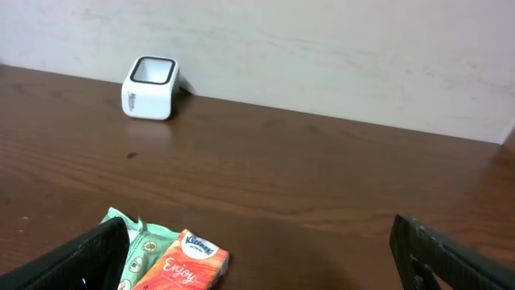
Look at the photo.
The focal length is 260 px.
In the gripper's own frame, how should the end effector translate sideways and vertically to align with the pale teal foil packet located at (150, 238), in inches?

left: 3.8 inches, down: 4.2 inches

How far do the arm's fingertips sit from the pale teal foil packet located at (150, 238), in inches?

around 7.1 inches

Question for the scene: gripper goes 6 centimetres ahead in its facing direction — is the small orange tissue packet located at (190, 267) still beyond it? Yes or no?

yes

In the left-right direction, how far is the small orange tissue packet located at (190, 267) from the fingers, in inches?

left: 2.1 inches

